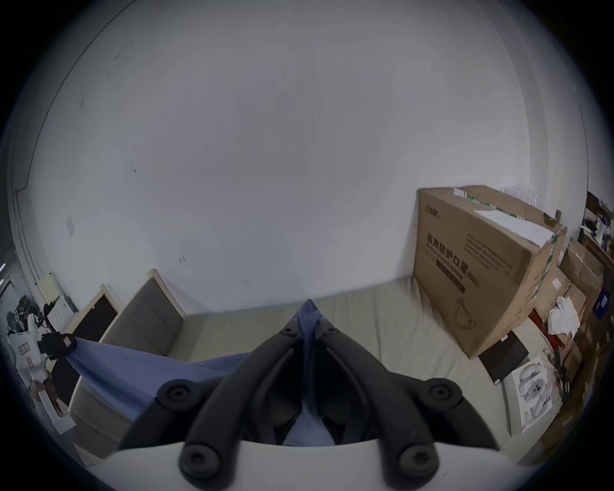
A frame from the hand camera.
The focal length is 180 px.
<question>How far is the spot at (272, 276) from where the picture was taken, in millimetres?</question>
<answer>Around 929 mm.</answer>
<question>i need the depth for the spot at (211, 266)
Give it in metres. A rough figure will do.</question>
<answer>Around 0.89 m.</answer>
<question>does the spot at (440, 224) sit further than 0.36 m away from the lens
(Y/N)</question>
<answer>Y.</answer>
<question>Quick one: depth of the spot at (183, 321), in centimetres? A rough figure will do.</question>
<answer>Around 95 cm.</answer>
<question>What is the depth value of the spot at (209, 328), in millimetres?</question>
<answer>Around 878 mm.</answer>
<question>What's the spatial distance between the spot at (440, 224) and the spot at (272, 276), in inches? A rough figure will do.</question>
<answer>Around 33 in.</answer>
